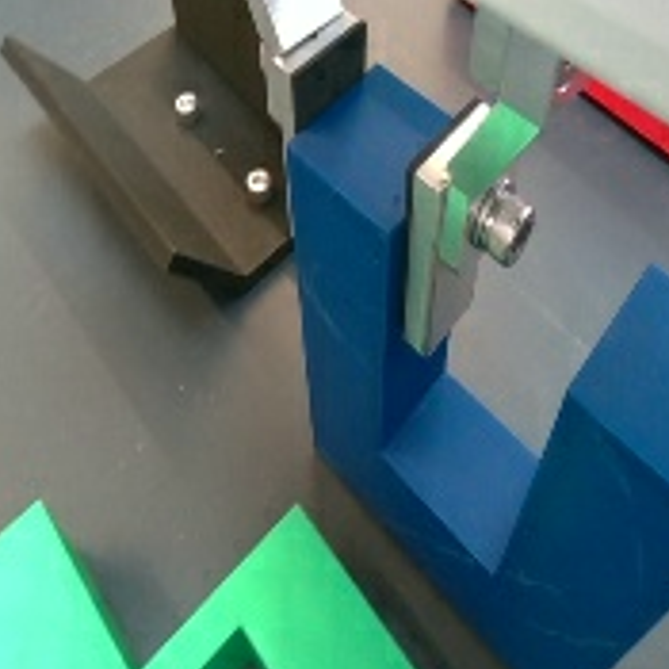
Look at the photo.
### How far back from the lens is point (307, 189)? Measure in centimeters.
14.1cm.

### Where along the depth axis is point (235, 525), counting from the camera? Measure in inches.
7.8in.

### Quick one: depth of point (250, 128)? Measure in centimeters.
27.2cm.

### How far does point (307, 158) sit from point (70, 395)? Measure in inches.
5.1in.

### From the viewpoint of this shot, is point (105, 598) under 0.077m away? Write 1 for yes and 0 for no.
0

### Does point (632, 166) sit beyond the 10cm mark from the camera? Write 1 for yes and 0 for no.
1

